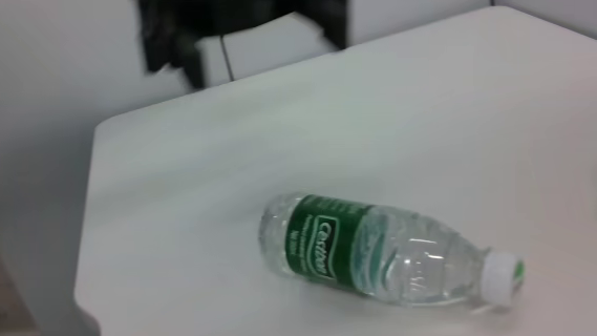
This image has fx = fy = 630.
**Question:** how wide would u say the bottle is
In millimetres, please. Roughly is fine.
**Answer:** 60 millimeters.

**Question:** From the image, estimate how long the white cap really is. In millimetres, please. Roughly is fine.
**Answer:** 32 millimeters.

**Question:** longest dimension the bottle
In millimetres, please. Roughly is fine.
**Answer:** 174 millimeters.

